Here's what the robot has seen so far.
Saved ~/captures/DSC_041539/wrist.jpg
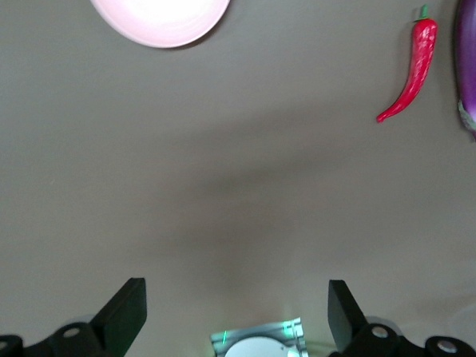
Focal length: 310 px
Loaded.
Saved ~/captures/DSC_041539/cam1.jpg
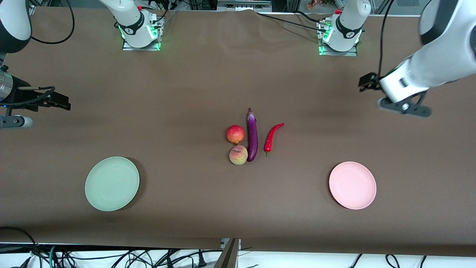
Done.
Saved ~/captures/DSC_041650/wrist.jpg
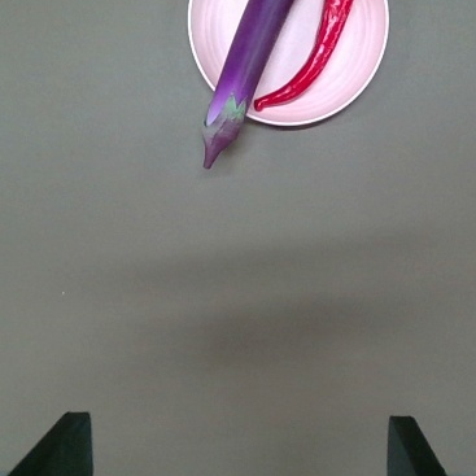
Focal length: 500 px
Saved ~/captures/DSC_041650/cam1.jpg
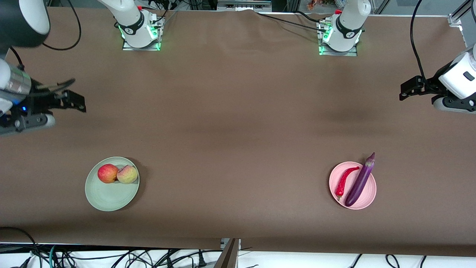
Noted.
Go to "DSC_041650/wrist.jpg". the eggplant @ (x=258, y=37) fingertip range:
39.8cm.
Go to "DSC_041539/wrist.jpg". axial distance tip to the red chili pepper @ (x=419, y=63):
31.3cm.
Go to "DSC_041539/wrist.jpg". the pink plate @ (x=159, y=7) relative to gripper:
12.7cm to the left, 26.4cm up, 28.8cm forward.
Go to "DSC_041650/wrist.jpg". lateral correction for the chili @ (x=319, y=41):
Right.
